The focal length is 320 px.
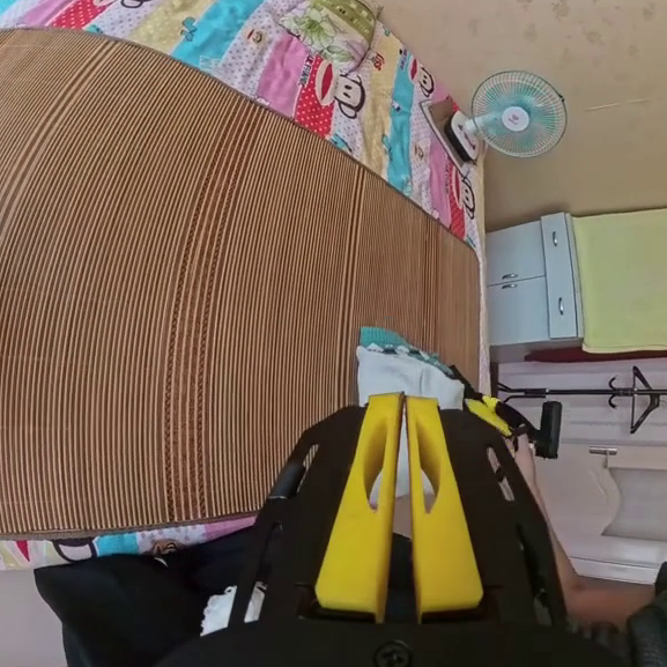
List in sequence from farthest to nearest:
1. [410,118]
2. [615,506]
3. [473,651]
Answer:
[615,506]
[410,118]
[473,651]

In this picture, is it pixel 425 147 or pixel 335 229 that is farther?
pixel 425 147

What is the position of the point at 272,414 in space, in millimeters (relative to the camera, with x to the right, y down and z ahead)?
(-111, 137, 559)

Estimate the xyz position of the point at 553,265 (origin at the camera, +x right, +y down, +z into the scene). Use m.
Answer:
(1.356, -0.503, 1.749)

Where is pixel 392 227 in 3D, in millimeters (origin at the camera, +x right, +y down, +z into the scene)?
(146, -287, 847)

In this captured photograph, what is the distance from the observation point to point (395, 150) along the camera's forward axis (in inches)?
35.81

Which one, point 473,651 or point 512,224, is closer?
point 473,651

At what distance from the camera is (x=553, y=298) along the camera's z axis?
1696 millimetres

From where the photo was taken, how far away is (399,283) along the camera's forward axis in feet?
2.732

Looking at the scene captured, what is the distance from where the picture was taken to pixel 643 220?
142.5 cm

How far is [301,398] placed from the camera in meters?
0.601

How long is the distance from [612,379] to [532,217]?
1.262m

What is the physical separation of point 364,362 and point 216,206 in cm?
40.5

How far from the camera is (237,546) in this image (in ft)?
1.375

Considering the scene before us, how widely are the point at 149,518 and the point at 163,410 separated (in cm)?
15.8

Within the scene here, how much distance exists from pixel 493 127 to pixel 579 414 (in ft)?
6.132

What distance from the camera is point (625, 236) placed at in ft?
4.922

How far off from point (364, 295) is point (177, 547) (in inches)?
24.18

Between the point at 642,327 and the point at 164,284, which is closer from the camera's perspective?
the point at 164,284

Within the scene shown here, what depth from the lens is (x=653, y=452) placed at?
129.1 centimetres

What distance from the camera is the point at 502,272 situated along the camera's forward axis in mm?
2004

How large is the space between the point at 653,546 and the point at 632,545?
165 millimetres

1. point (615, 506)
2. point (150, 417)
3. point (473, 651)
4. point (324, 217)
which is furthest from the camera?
point (615, 506)
